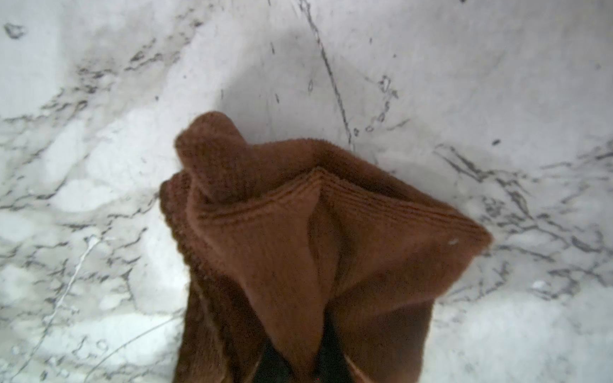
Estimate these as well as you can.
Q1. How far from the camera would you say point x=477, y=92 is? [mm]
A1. It's about 80 mm away.

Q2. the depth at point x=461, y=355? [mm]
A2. I'd say 104 mm.

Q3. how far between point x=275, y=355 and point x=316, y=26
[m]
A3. approx 0.09 m

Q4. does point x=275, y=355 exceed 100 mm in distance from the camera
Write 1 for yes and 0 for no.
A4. 0

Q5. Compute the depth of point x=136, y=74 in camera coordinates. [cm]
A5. About 8 cm from the camera.

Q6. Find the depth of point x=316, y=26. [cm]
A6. It's roughly 8 cm from the lens.

